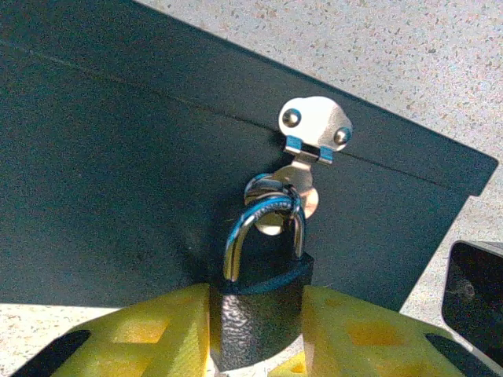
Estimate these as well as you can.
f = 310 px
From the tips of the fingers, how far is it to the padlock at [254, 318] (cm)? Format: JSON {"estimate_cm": 1.3}
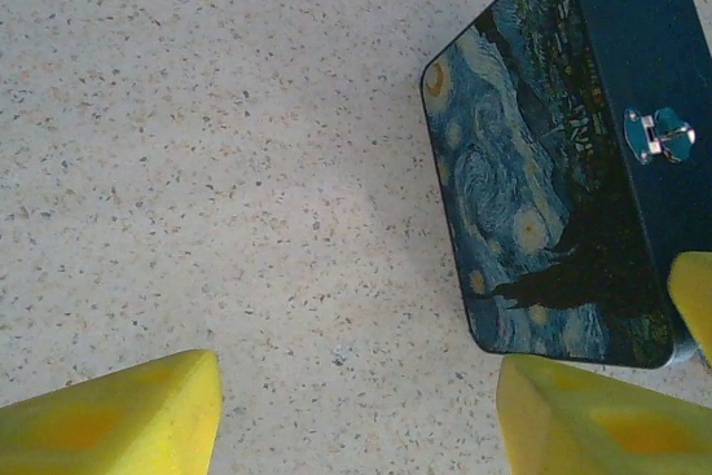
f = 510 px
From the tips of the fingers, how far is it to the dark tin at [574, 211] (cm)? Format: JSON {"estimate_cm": 15.5}
